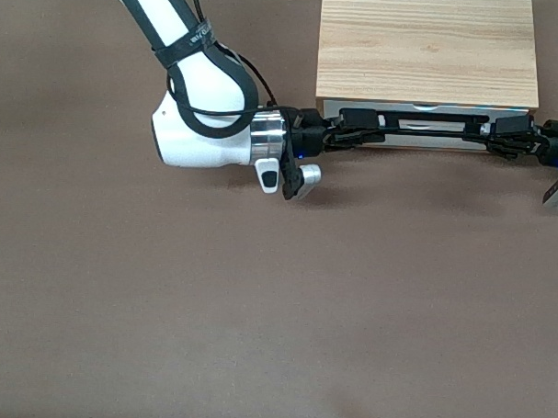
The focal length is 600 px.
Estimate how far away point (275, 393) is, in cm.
99.2
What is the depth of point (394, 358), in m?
1.013
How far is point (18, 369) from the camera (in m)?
1.006
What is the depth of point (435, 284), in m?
1.050
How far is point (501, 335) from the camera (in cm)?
102.4
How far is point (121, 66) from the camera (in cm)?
119.1
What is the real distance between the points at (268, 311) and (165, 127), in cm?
38.9
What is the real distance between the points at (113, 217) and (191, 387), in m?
0.334
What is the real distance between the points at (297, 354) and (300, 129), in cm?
39.4
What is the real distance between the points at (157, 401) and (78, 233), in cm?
32.9
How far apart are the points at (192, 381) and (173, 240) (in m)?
0.245
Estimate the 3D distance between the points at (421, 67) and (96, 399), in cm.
75.7
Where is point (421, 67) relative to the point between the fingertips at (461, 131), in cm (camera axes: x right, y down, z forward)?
-6.7, -10.0, -2.1
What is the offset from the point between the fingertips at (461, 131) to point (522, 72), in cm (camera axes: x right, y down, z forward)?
9.1, -9.2, -2.6
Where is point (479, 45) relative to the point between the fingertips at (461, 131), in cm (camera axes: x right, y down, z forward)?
2.8, -13.8, -0.9
